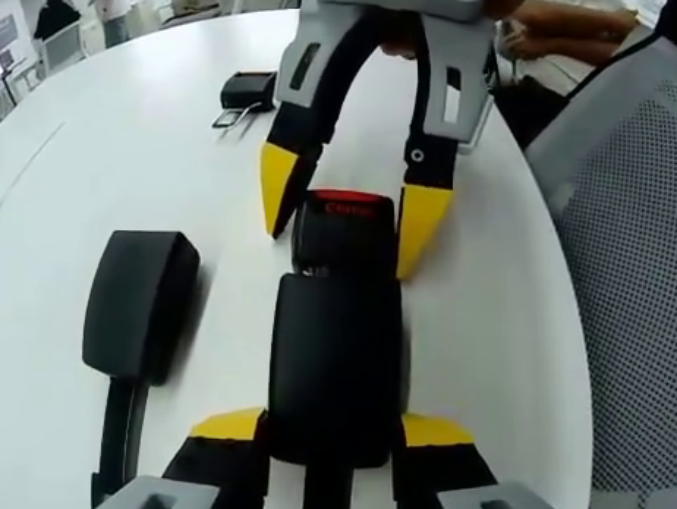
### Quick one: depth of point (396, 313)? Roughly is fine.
116 mm.

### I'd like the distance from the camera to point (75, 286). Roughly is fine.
151 mm.

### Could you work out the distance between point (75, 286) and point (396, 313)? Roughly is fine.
200 mm.

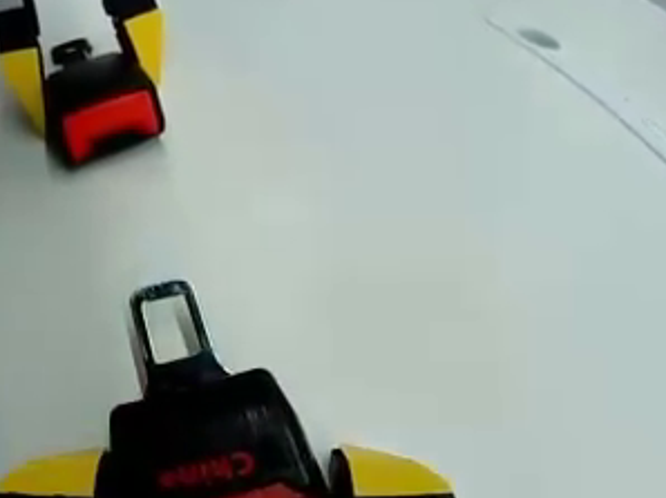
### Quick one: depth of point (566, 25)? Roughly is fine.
423 mm.

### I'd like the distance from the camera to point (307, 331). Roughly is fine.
156 mm.

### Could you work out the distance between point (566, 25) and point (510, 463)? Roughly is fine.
461 mm.

